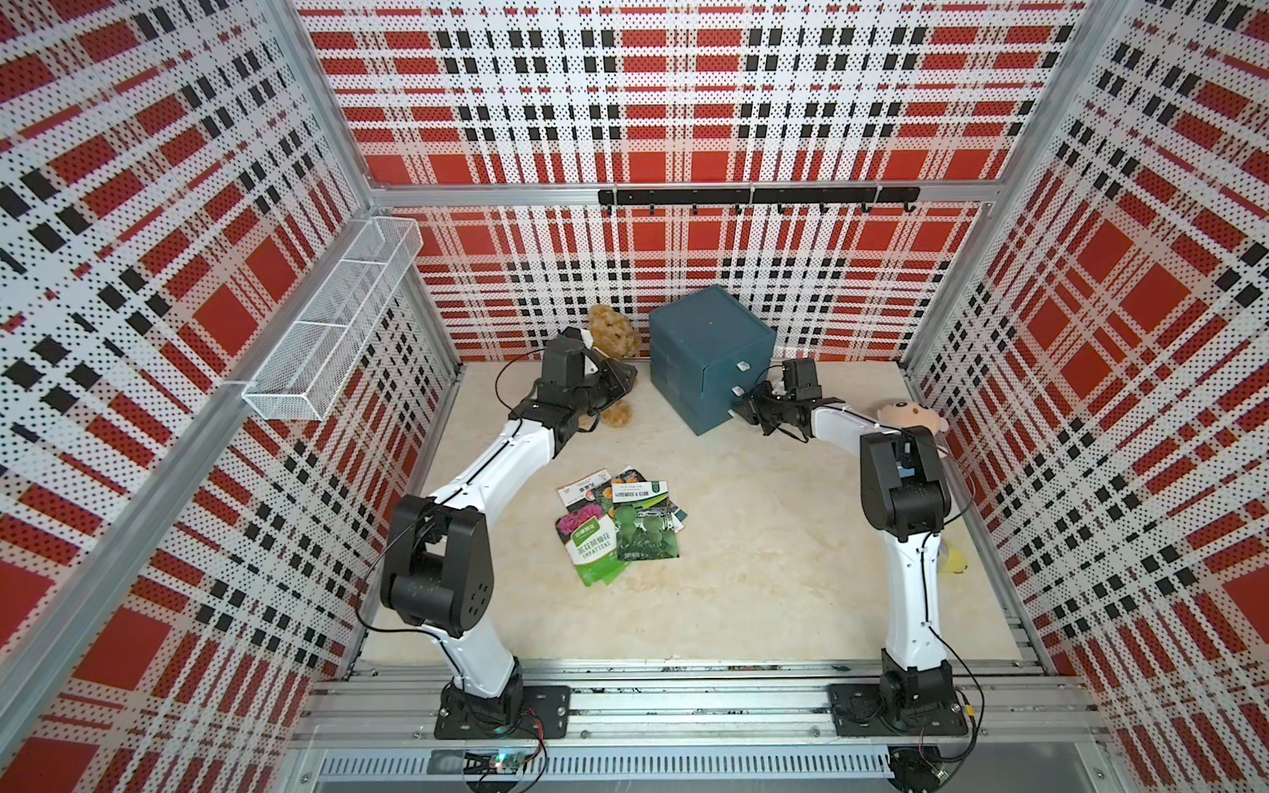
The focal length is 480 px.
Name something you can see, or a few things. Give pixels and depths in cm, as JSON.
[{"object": "black hook rail", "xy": [909, 196], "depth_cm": 90.9}]
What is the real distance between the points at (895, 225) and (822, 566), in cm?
70.4
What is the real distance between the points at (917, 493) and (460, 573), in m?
0.543
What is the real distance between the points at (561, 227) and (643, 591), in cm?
73.3
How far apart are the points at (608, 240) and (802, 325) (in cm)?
53.1
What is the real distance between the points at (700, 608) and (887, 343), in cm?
82.0
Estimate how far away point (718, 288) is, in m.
1.102
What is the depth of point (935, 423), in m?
1.047
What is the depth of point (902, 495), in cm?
61.6
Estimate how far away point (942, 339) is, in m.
1.159
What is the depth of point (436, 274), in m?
1.081
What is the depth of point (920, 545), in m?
0.624
